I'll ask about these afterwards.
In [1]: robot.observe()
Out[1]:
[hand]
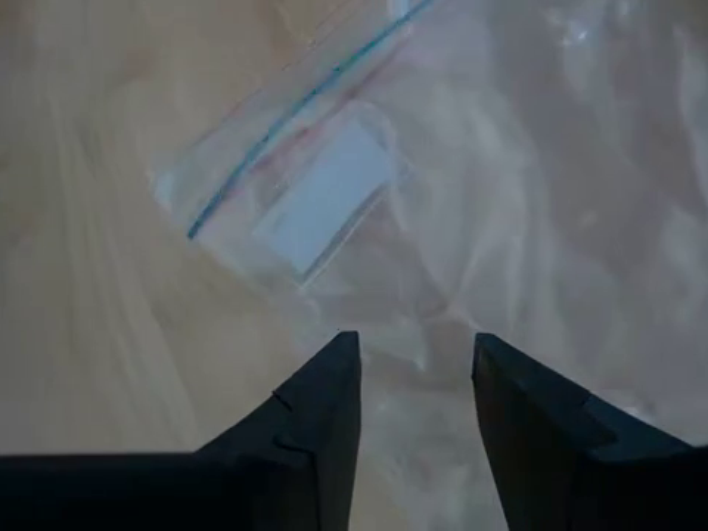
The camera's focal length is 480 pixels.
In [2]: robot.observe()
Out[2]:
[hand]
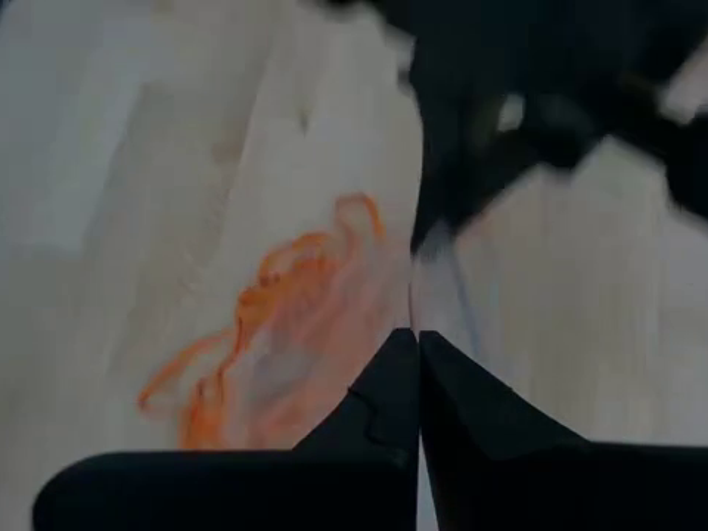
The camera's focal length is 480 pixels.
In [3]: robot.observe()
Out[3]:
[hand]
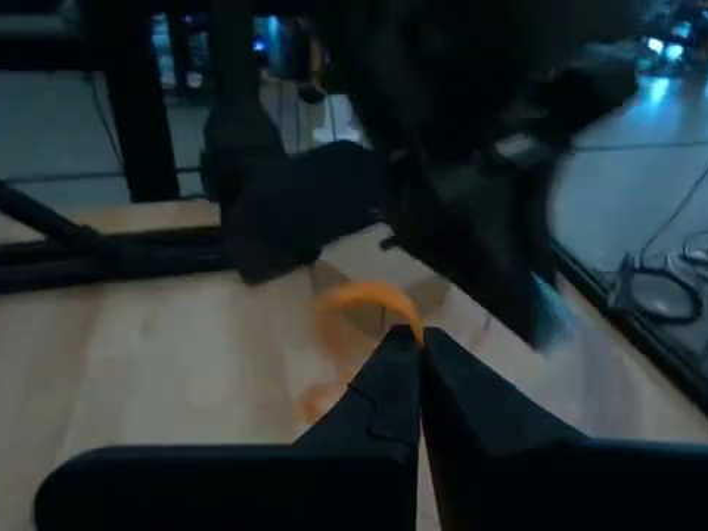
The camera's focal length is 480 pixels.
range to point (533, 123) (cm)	19.3
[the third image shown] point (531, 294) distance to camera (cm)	18.1
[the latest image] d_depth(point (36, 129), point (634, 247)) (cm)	62.3
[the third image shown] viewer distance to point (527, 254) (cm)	18.5
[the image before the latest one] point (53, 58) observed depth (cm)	35.8
